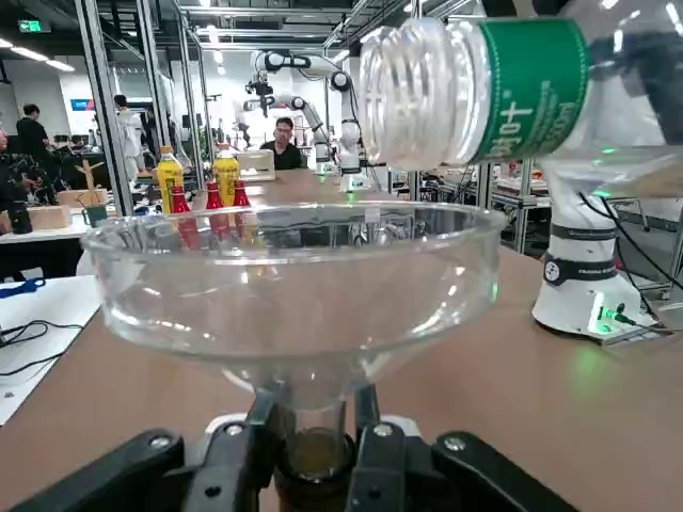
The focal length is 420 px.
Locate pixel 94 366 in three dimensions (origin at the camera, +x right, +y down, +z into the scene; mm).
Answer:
(-451, 190, 745)

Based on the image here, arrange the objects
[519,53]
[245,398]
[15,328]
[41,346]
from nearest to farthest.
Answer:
[519,53]
[245,398]
[41,346]
[15,328]

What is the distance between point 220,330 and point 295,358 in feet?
0.057

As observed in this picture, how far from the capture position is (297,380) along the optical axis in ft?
0.333

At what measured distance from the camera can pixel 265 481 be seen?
0.119 m

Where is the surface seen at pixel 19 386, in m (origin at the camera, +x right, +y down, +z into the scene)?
(-0.548, 0.212, 0.695)

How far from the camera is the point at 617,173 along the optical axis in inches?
7.84

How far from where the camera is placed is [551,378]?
659 mm

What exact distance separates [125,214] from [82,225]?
0.843 metres

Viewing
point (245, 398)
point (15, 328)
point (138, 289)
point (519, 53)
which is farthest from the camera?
point (15, 328)

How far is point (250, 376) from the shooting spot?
0.326ft

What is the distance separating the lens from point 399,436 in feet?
0.346

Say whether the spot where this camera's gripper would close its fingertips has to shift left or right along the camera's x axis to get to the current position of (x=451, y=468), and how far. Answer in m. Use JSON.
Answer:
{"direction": "right", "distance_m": 0.034}

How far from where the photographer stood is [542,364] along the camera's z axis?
0.696m

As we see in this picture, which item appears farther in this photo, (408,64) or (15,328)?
(15,328)

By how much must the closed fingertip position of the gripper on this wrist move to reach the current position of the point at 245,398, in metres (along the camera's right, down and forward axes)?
(-0.143, 0.161, 0.485)

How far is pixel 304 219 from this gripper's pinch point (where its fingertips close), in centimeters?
9.2

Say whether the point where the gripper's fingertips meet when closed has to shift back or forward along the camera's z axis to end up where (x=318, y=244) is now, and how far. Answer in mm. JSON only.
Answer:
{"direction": "forward", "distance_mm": 55}

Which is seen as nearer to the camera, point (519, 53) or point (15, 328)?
point (519, 53)

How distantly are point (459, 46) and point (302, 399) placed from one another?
0.512ft

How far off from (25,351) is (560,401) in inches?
38.02

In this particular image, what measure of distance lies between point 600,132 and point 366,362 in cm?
15.9

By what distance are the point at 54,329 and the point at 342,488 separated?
0.995m

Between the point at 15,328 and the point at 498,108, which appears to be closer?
the point at 498,108

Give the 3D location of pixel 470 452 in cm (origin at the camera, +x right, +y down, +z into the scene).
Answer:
(3.0, 4.5, 9.8)

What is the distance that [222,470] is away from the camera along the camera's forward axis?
0.086 meters

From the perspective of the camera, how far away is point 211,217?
194 millimetres
